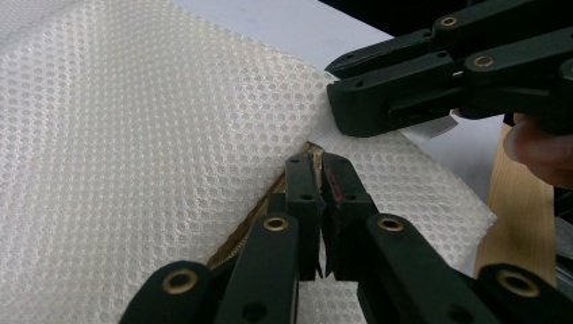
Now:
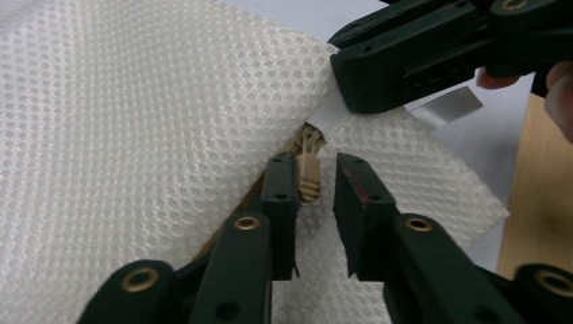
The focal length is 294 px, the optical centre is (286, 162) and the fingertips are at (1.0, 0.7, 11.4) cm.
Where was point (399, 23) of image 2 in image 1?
[388, 62]
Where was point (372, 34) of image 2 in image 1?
[364, 69]
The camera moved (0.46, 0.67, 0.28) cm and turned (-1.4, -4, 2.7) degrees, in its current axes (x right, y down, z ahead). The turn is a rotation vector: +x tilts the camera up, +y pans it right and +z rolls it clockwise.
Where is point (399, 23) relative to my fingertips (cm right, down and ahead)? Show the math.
In image 1: (388, 62)
Lens distortion: small
With the camera's turn undone = (388, 62) rotated by (1.4, 4, -2.7) degrees = (407, 46)
Shift in y = 46 − 23 = 23 px
Pixels from centre = 46 − 162 = -116 px
Depth = (focal length × move down − pixels from centre × move ahead) / shift = (294 × 0.67 − (-116) × 0.28) / 23 = (196.98 − (-32.48)) / 23 = 229.46 / 23 = 10.0 cm
Right of the camera = (x − centre x) × depth / focal length = (399 − 286) × 10.0 / 294 = 3.8 cm
Down from the camera = (y − centre y) × depth / focal length = (23 − 162) × 10.0 / 294 = -4.7 cm
From the fingertips = (right, down, depth) − fingertips = (3.8, -4.7, 10.0) − (1.0, 0.7, 11.4) = (2.8, -5.4, -1.4) cm
Between the fingers? no
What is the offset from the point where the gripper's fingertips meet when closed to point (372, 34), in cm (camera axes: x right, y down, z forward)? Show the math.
In image 1: (364, 69)
Lens distortion: small
With the camera's turn undone = (364, 69) rotated by (1.4, 4, -2.7) degrees = (382, 55)
Shift in y = 55 − 34 = 21 px
Pixels from centre = 55 − 162 = -107 px
Depth = (focal length × move down − pixels from centre × move ahead) / shift = (294 × 0.67 − (-107) × 0.28) / 21 = (196.98 − (-29.96)) / 21 = 226.94 / 21 = 10.8 cm
Right of the camera = (x − centre x) × depth / focal length = (372 − 286) × 10.8 / 294 = 3.2 cm
Down from the camera = (y − centre y) × depth / focal length = (34 − 162) × 10.8 / 294 = -4.7 cm
From the fingertips = (right, down, depth) − fingertips = (3.2, -4.7, 10.8) − (1.0, 0.7, 11.4) = (2.2, -5.4, -0.6) cm
Between the fingers? no
